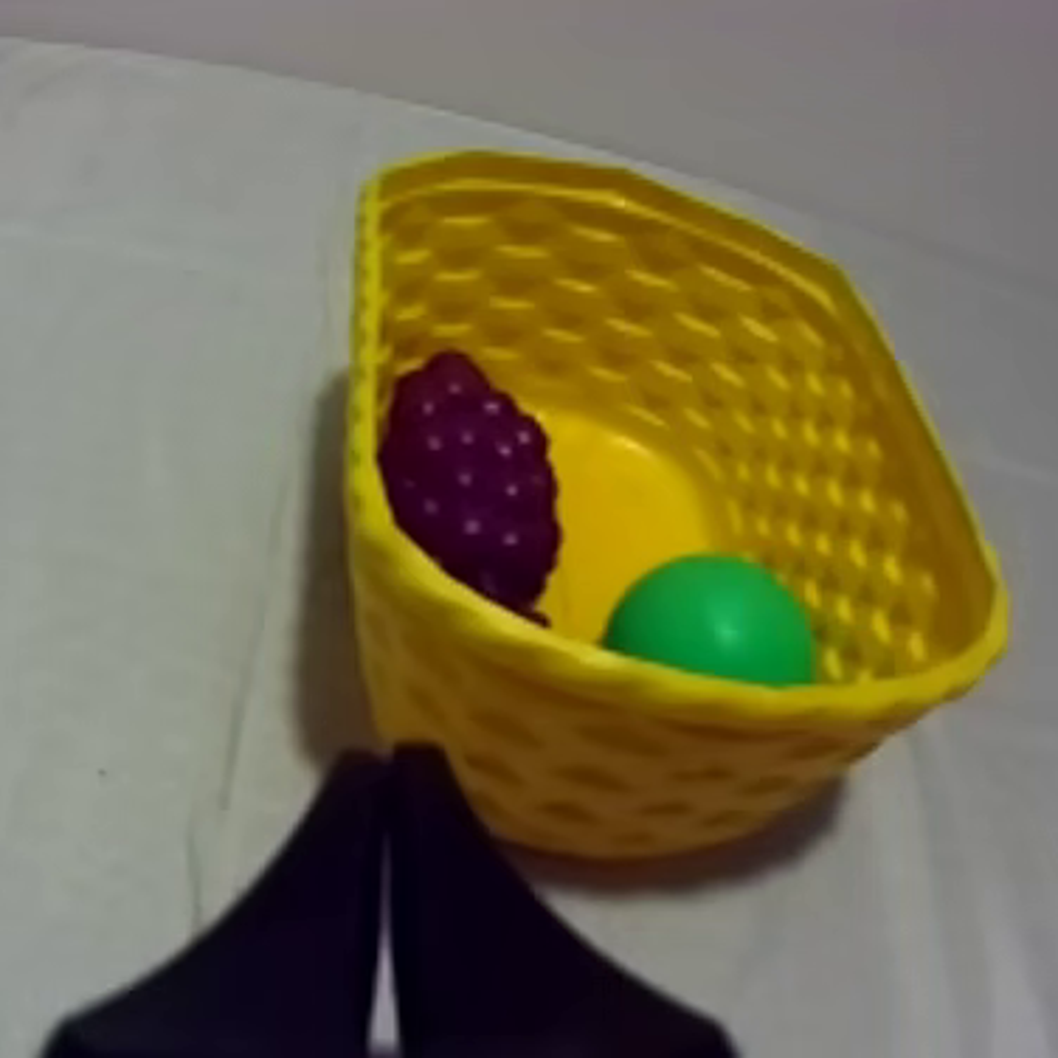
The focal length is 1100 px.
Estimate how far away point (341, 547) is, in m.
0.360
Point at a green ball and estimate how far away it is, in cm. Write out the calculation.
Pixel: (713, 620)
Edge pixels: (623, 599), (815, 631)
Size in the image = sqrt((815 - 623)**2 + (631 - 599)**2) = 195 px
True size ~ 5.9 cm
Distance = focal length * true size / size in the image = 1100 * 5.9 / 195 = 33.3 cm
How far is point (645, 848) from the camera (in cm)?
27.9
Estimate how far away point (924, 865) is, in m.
0.321
